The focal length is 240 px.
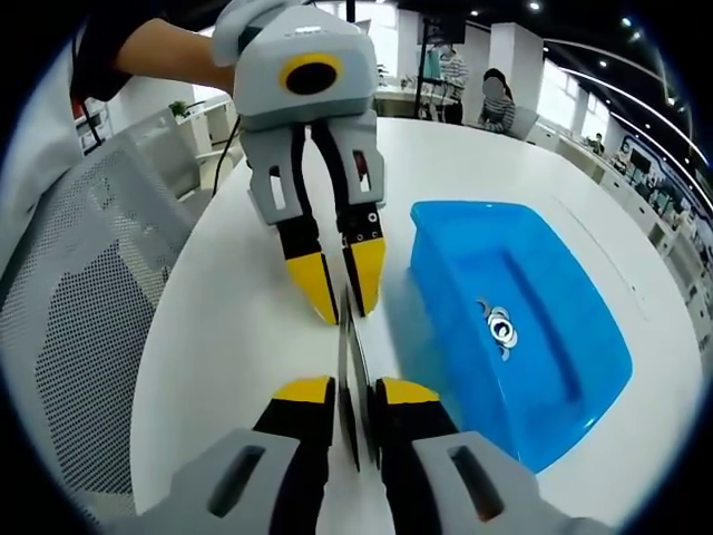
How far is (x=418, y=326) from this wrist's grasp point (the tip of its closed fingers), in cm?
4.9

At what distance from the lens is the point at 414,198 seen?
0.255m

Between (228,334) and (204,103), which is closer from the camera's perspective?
(228,334)

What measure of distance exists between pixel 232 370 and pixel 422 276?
0.139 meters

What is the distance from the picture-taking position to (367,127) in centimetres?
12.4

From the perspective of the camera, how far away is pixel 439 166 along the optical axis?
1.088 ft

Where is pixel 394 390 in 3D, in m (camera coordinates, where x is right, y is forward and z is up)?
(0.016, 0.093, -0.052)

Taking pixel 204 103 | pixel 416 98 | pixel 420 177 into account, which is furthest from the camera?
pixel 204 103

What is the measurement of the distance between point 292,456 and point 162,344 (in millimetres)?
151

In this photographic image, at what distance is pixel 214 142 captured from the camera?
2.947 meters

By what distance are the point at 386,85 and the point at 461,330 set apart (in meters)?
3.374

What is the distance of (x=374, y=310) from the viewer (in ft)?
0.509

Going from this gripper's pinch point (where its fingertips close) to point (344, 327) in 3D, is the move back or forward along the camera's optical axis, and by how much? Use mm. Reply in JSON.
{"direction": "forward", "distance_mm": 21}

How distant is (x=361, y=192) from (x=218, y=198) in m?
0.233

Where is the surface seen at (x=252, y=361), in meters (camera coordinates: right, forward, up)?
(-0.065, 0.127, -0.055)

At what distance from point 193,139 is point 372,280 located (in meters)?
3.324

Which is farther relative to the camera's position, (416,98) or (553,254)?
(416,98)

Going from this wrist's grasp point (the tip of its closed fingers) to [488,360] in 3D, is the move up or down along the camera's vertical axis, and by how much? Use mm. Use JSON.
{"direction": "up", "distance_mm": 24}

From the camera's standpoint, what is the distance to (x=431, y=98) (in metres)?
1.604

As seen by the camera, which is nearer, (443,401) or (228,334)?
(443,401)

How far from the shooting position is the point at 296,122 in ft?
0.373

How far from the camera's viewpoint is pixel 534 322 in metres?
0.142

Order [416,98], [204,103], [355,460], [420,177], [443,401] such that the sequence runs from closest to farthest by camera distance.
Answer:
1. [355,460]
2. [443,401]
3. [420,177]
4. [416,98]
5. [204,103]

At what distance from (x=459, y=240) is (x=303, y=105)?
0.147m

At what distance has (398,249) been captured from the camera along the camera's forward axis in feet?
0.644

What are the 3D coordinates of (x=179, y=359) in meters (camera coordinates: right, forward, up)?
(-0.123, 0.121, -0.060)

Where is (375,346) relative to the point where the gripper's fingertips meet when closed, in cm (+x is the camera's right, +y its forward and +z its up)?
(0.7, 1.2, 1.7)
